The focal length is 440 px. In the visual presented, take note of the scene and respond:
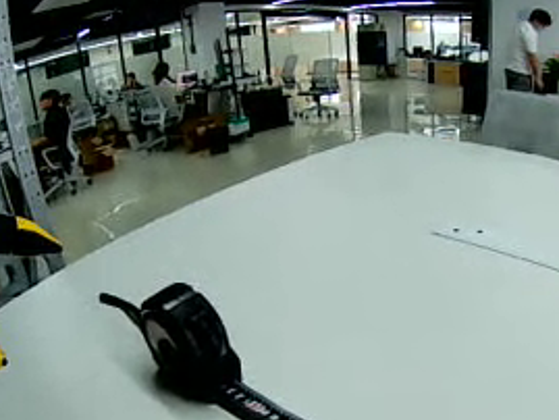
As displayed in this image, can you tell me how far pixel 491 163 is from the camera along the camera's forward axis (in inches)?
36.18

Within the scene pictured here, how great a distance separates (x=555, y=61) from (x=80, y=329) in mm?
3638

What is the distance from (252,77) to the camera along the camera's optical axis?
5.769 metres

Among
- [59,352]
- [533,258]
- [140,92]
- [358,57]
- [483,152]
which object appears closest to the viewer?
[59,352]

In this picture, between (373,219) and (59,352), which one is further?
(373,219)

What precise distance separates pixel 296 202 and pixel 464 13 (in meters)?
6.181

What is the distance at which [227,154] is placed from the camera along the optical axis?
461.0 centimetres

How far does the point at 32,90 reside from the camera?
5.554 meters

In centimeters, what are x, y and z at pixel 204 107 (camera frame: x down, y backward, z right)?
(-131.2, -534.6, -92.8)

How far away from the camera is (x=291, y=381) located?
1.136 feet

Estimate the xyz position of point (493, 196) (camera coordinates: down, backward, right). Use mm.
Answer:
(-40, -709, 368)

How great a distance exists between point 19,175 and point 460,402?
1087 millimetres

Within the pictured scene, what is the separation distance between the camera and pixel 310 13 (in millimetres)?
6264

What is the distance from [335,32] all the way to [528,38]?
304.2cm

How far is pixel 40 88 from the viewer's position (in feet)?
18.422

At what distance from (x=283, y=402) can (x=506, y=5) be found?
17.785 ft

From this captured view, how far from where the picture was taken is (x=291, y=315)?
441 millimetres

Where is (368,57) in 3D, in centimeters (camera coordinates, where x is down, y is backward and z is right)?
(-227.2, -603.6, 119.6)

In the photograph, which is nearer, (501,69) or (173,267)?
(173,267)

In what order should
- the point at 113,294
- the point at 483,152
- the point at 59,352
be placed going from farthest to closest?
the point at 483,152 > the point at 113,294 > the point at 59,352

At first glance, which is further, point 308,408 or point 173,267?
point 173,267

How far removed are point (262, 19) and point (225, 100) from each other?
1.799 meters

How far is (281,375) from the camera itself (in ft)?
1.163
